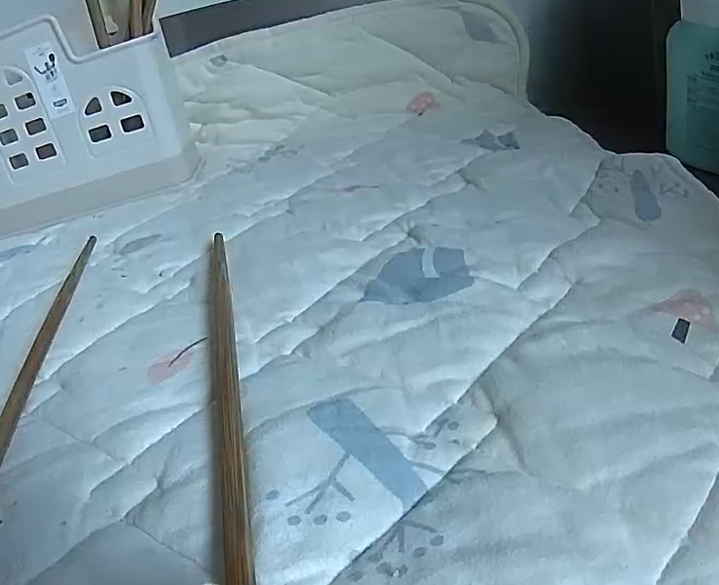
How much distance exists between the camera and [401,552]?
0.125 m

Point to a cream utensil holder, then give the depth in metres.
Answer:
(45, 125), 0.345 metres

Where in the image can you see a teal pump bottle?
[707, 86]

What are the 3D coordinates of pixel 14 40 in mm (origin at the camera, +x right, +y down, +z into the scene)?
(-199, -175, 312)

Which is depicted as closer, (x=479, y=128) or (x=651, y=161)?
(x=651, y=161)

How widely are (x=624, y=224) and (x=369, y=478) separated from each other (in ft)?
0.583

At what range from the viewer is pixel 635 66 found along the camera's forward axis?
1.528 feet

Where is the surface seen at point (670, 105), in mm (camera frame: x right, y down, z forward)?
(219, -142, 367)

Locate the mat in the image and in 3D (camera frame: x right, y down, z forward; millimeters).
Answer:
(581, 427), at (61, 33, 152)

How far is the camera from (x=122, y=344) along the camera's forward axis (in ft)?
0.714

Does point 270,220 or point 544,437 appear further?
point 270,220

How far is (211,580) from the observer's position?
122 millimetres

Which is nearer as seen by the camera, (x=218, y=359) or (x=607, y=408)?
(x=607, y=408)

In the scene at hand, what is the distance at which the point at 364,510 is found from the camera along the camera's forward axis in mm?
137

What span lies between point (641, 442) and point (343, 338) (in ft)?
0.330

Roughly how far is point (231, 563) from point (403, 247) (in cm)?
15.9

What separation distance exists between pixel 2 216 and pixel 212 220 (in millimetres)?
183

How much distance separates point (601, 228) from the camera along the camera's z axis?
25.1 cm

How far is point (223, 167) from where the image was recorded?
402 millimetres

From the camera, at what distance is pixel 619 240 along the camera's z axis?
0.241 metres
